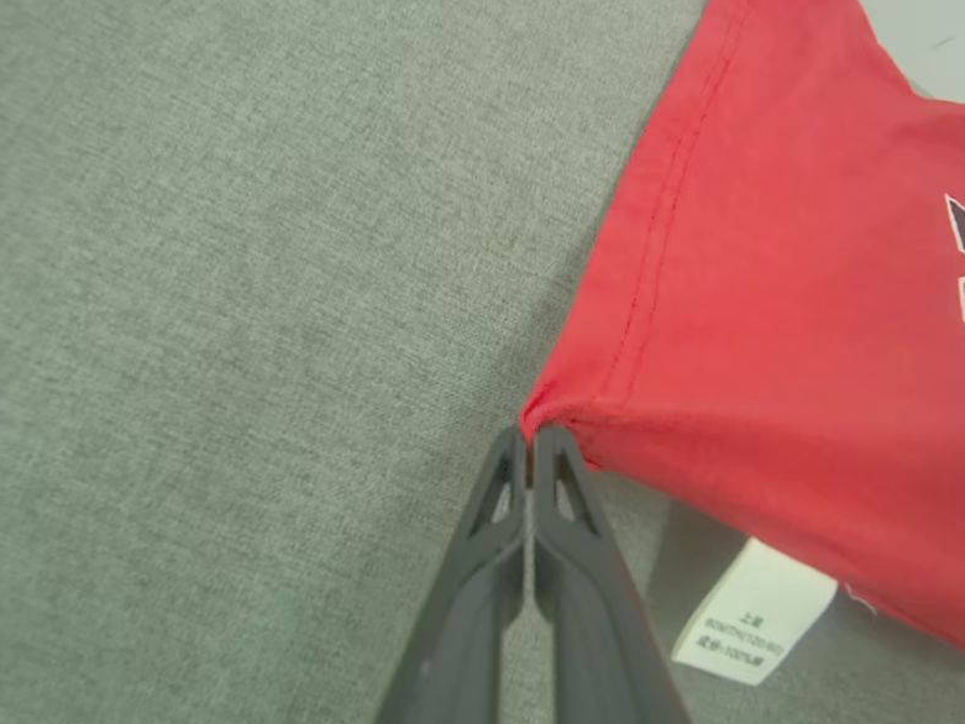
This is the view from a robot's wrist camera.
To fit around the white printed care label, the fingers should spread 1.3 inches.
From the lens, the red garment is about 7.6 inches away.
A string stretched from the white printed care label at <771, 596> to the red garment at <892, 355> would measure 4.1 inches.
